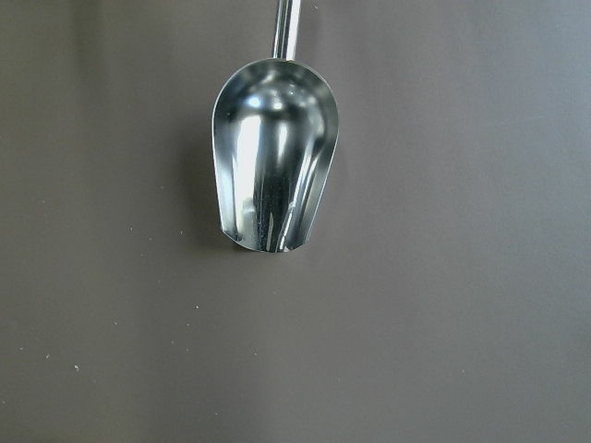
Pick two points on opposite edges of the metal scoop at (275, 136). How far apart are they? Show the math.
Actual size ≈ 16.8 cm
Edge pixels: (275, 32), (275, 251)
Size in pixels = 251 − 32 = 219 px
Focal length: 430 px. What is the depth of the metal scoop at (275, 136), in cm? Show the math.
Depth = focal length × actual size / size in pixels = 430 × 16.8 / 219 = 33.0 cm
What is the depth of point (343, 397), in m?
0.341
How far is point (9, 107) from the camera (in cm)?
38.1
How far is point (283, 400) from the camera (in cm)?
34.3
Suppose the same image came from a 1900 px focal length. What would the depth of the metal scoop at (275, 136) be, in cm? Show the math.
Depth = focal length × actual size / size in pixels = 1900 × 16.8 / 219 = 145.8 cm
